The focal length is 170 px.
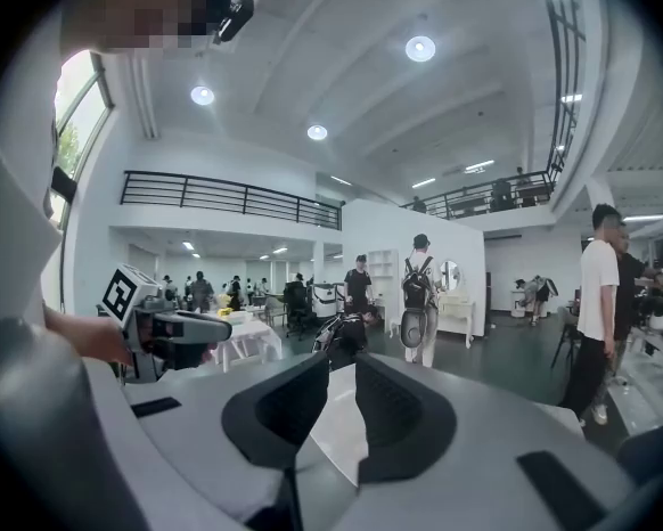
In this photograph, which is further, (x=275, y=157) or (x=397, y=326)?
(x=275, y=157)

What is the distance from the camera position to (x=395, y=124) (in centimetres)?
419.5

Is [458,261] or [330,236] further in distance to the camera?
[330,236]

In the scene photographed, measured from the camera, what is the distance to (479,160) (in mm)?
4656

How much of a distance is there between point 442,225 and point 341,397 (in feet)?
11.627

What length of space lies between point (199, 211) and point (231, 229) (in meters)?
0.781

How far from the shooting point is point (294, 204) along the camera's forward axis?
15.413 feet

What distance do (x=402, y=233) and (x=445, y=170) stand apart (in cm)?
504.7

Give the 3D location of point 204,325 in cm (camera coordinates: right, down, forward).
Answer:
(-16.7, 7.8, 19.1)

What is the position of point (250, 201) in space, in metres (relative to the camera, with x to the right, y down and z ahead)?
(-2.029, -1.583, 3.899)

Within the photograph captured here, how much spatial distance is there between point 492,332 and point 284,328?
15.248ft

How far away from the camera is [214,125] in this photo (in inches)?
128.86

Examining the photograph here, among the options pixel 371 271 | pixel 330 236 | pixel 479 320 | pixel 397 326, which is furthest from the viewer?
pixel 330 236

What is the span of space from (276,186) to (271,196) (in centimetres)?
36.9

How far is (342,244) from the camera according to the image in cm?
521.4

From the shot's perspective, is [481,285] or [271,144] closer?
[481,285]

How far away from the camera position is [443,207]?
4528mm

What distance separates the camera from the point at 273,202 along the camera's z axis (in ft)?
14.340

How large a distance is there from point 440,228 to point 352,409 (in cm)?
356.0

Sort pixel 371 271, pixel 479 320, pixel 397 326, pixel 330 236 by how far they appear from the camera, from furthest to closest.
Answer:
pixel 330 236, pixel 371 271, pixel 397 326, pixel 479 320

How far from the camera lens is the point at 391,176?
679.4cm

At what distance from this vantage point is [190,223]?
9.573ft

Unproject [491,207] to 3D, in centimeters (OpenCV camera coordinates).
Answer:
(421.0, -153.8, 331.0)
